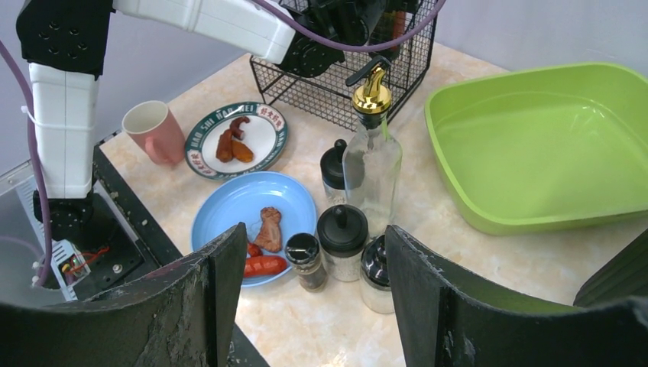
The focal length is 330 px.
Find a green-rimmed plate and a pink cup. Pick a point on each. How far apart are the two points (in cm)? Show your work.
Green-rimmed plate: at (266, 128), depth ≈ 65.4 cm
Pink cup: at (149, 124), depth ≈ 60.0 cm
Gap in the image plane ≈ 20.5 cm
Depth gap = 65.4 − 60.0 = 5.4 cm
Straight-line distance = √(gap in the image plane² + depth gap²) = √(20.5² + 5.4²) = 21.2 cm
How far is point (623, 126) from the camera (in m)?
0.546
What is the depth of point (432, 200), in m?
0.527
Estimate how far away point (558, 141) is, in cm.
56.0
